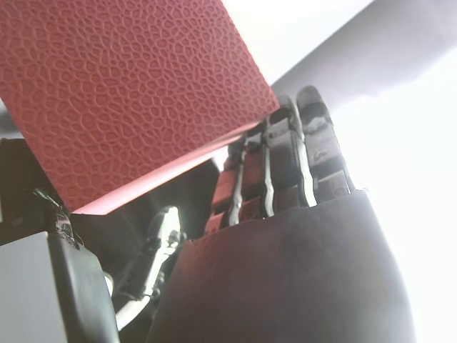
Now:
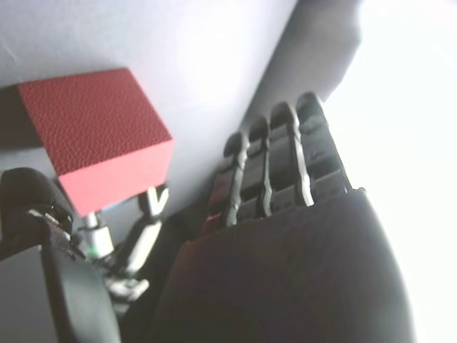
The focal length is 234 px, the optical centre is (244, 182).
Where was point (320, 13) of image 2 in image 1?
out of view
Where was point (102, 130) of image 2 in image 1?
[165, 30]
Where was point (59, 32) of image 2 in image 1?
out of view
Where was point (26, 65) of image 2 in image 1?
out of view
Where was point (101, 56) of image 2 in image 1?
out of view
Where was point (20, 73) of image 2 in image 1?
out of view
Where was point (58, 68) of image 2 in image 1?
out of view
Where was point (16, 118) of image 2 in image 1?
out of view
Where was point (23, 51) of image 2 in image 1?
out of view
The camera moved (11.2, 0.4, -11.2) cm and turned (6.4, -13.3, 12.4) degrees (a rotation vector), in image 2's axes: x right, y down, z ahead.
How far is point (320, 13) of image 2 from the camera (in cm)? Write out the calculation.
Same point in image 1: out of view, so can't triangulate
Depth by eye ~ 35.2 cm
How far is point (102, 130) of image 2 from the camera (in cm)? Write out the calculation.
Same point in image 1: (165, 30)
Lens distortion: small
Without the rotation = (165, 30) rotated by (-6.4, 13.3, -12.4) degrees = (200, 84)
Shift in x = 200 - 102 = 98 px
Pixels from centre = 200 - 244 = -44 px
Depth = (focal length * move right - pixels from centre * move ahead) / shift = (234 * 11.2 - (-44) * (-11.2)) / 98 = (2620.8 - 492.8) / 98 = 2128 / 98 = 21.7 cm
